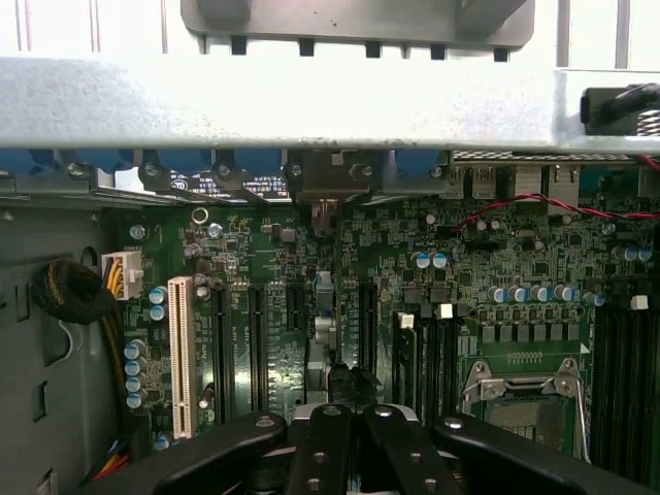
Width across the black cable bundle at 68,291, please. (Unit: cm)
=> 3.1 cm
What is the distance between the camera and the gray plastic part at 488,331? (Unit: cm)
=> 23.6 cm
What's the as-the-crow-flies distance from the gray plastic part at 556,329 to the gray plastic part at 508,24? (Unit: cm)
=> 18.4 cm
